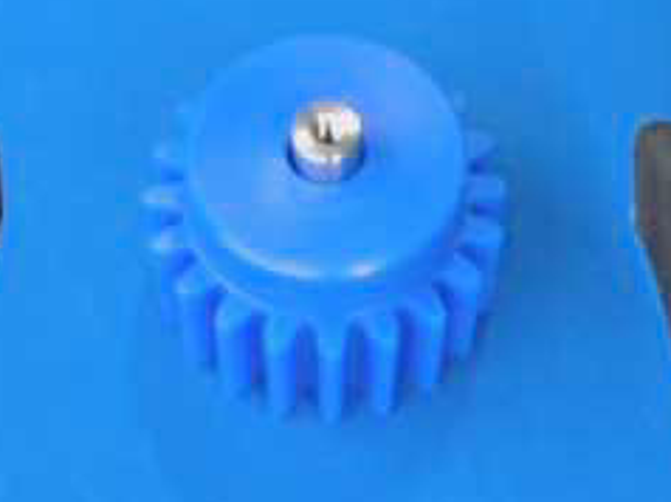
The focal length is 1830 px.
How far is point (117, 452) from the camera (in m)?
0.327
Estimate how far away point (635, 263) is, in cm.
34.8
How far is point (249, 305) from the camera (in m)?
0.311
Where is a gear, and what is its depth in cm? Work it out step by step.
Location: (325, 207)
Edges: (195, 104), (450, 360)
Span in pixels = sqrt((450 - 195)**2 + (360 - 104)**2) = 361 px
Real span ~ 6.5 cm
Distance = focal length * real span / span in pixels = 1830 * 6.5 / 361 = 33.0 cm
